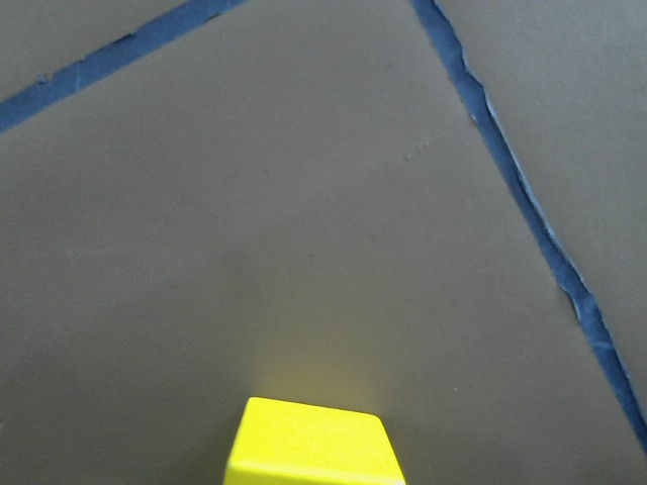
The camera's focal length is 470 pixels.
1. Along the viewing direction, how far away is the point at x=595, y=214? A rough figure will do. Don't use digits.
One hundred seventy-five millimetres
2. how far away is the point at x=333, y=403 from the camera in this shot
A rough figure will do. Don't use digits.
One hundred seventy-four millimetres
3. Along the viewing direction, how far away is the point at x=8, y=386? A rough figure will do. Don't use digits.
One hundred sixty-nine millimetres
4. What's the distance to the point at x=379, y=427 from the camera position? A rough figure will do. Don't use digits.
One hundred sixty-four millimetres
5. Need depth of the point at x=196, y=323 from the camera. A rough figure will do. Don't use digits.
One hundred seventy-one millimetres
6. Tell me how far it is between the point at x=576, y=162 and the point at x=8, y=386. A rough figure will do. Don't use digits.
Two hundred twenty-three millimetres
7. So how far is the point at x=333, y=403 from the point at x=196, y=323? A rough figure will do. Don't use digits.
Fifty-eight millimetres
